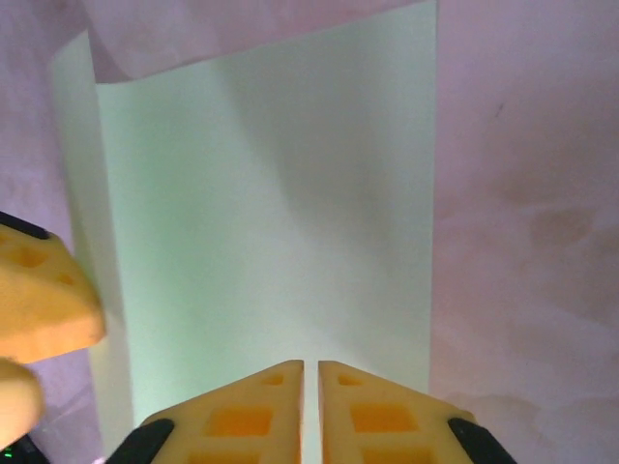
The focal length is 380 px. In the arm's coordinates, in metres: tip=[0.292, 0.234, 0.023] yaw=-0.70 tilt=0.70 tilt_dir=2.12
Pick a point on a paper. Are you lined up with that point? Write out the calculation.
Paper: pixel (252, 207)
Going straight down, the gripper lands at: (343, 355)
Offset right in the image ≈ -0.032 m
Offset up in the image ≈ 0.037 m
Image right, in the arm's axes = (cos(yaw), sin(yaw)) = (cos(-0.70), sin(-0.70)) = (0.765, -0.644)
Image up, in the arm's axes = (-sin(yaw), cos(yaw)) = (0.644, 0.765)
Move = offset right × image right + offset up × image up = -0.032 × (0.765, -0.644) + 0.037 × (0.644, 0.765) = (-0.001, 0.049) m
New position = tip + move = (0.292, 0.234) + (-0.001, 0.049) = (0.291, 0.283) m
Length of the move = √((-0.001)² + 0.049²) = 0.049 m
Lined up (within 0.02 m)? 0.049 ≥ 0.02, so no
